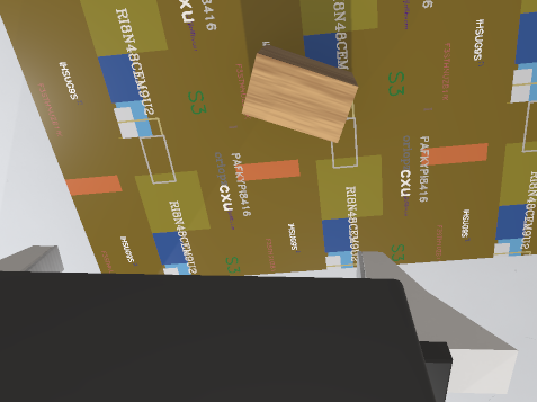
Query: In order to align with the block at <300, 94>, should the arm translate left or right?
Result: Right
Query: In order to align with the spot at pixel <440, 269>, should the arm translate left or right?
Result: Right
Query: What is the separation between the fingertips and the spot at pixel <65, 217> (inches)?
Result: 5.2 inches
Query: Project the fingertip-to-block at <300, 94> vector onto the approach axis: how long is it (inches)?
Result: 1.5 inches
